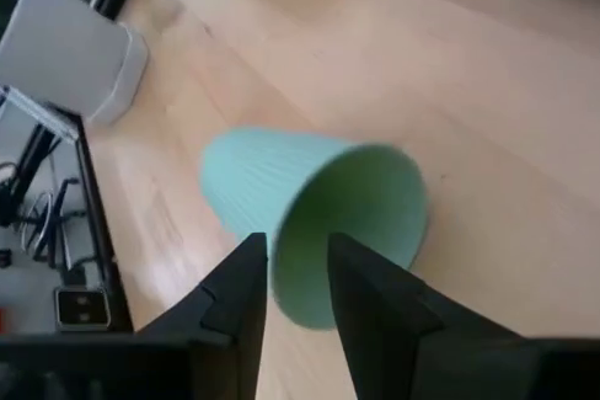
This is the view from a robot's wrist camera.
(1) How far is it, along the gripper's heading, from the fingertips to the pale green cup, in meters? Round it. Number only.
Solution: 0.06
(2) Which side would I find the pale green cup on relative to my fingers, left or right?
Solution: right
